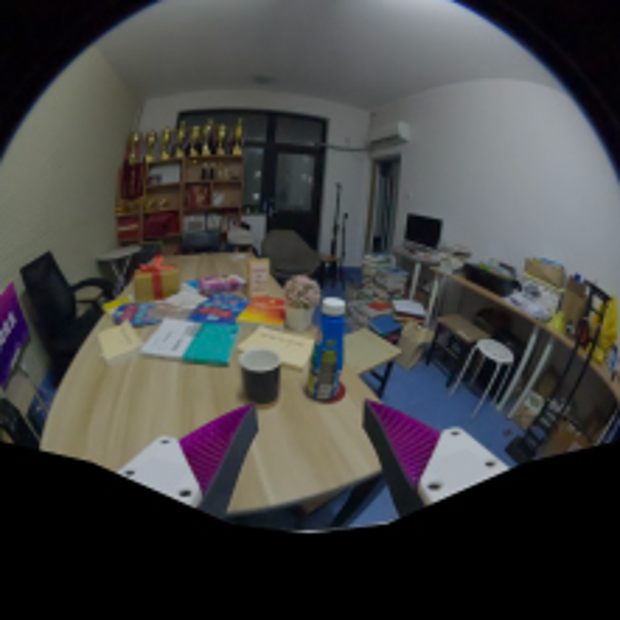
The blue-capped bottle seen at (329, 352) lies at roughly 0.47 meters from the camera.
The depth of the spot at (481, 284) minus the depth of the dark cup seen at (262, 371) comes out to 1.10 meters.
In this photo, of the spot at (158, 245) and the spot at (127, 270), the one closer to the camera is the spot at (127, 270).
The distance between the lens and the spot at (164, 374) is 0.51 meters.
